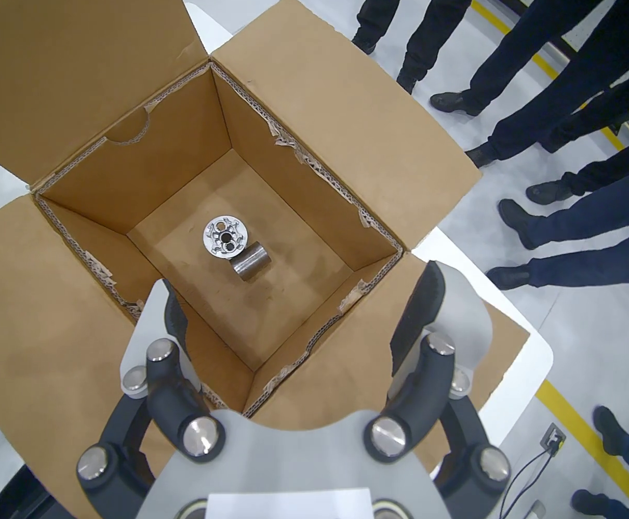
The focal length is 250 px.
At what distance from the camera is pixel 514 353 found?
19.6cm

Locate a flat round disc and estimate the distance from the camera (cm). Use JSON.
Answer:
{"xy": [225, 237], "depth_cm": 32.9}

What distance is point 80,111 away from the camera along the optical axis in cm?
20.7

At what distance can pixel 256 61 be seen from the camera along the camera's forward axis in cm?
25.8

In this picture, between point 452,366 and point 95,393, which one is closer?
point 452,366

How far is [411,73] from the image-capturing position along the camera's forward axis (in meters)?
1.162

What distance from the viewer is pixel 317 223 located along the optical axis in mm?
366

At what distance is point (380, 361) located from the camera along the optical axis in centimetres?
20.7

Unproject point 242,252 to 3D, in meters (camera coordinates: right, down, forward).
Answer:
(-0.101, -0.006, 0.347)

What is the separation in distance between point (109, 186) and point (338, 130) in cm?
27.3

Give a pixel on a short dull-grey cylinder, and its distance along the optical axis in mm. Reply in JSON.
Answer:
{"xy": [251, 262], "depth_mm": 344}

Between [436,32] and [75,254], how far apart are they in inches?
56.13

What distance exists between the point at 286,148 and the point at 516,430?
1.394m

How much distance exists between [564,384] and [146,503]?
5.297ft

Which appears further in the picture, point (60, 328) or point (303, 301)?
point (303, 301)

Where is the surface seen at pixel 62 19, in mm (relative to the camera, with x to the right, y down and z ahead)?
(-199, -190, 159)

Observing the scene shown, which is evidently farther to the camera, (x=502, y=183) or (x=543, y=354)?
(x=502, y=183)

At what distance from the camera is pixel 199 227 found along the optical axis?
1.227 feet

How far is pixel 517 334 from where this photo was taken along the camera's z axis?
0.201 metres
